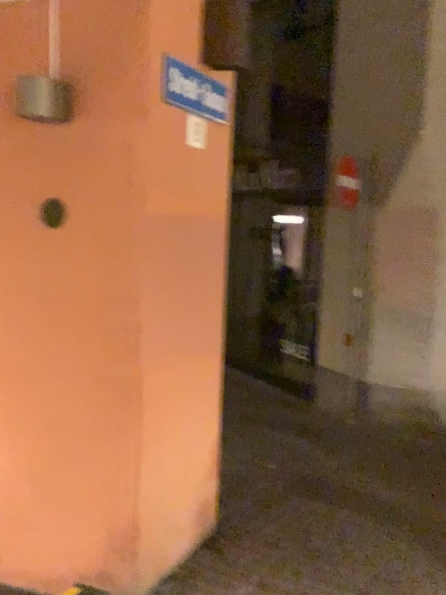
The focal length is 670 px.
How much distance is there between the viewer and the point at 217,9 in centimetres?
318

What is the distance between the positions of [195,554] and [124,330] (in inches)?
55.2

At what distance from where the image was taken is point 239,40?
11.1 feet

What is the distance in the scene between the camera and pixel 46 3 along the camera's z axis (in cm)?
301

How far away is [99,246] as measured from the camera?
303cm

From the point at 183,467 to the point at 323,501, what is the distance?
149cm

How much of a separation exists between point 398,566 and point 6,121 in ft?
10.2

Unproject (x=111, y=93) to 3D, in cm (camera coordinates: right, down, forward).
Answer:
(-49, -90, 293)

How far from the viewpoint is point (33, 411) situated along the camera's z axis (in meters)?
3.25

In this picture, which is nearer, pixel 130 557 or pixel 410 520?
pixel 130 557

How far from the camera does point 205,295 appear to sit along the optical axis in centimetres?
349

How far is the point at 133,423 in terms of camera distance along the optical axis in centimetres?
303

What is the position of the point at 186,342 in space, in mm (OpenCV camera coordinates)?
(-181, 224, 3326)

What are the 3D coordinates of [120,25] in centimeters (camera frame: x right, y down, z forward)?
(-45, -119, 289)

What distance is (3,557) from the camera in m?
3.39

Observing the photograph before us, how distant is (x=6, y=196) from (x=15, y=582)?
1894mm

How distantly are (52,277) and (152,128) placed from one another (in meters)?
0.85

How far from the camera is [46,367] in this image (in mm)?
3203

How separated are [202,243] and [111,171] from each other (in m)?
0.62
